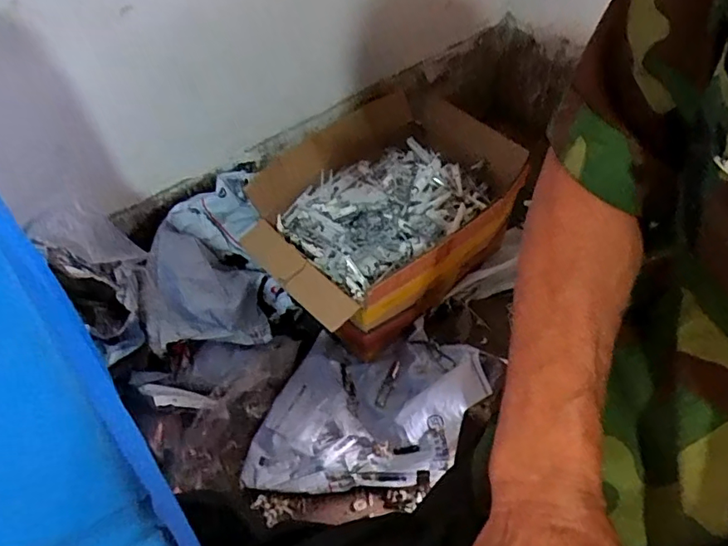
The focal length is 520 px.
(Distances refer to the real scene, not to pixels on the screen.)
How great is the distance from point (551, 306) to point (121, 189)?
885mm

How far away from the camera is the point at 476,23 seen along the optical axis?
129.0 centimetres

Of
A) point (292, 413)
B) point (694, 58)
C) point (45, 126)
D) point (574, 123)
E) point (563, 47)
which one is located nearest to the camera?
point (694, 58)

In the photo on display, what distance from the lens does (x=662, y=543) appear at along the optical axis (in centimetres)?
27.4

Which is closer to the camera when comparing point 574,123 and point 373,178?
point 574,123

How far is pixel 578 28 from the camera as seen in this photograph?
3.949ft

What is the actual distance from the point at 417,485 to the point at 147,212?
663 millimetres

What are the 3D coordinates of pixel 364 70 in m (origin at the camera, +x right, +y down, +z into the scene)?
(0.003, -0.399, 1.033)

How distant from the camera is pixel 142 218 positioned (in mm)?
947

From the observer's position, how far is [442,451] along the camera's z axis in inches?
34.30

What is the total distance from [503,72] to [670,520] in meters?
1.29

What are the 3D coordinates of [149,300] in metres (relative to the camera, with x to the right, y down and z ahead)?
(-0.350, 0.046, 0.885)

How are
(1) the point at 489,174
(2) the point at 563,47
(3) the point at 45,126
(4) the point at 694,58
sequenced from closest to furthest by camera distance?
(4) the point at 694,58 → (3) the point at 45,126 → (1) the point at 489,174 → (2) the point at 563,47

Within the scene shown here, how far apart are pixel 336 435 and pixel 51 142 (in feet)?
2.14

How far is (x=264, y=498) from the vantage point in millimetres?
872

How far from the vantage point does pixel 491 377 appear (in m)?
0.89

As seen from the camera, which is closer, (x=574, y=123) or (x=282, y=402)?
(x=574, y=123)

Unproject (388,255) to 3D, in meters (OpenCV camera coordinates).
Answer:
(0.046, -0.031, 0.942)

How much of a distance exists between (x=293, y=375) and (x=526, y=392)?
0.73 metres

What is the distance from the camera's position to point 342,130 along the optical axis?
1.08 metres

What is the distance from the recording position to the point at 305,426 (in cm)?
93.7

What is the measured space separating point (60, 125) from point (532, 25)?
1008mm

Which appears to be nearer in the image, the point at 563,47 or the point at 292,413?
the point at 292,413
